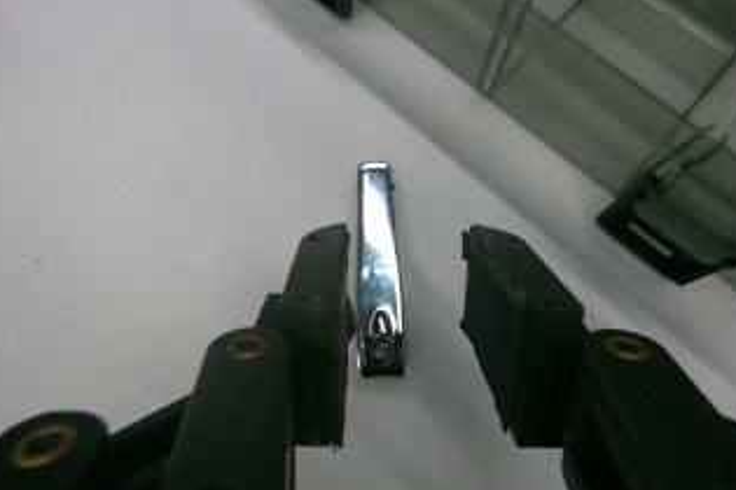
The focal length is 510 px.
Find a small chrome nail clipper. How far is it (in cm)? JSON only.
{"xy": [377, 264], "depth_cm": 12.3}
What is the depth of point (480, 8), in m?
0.118
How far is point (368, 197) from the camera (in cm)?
13.4
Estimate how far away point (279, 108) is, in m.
0.149
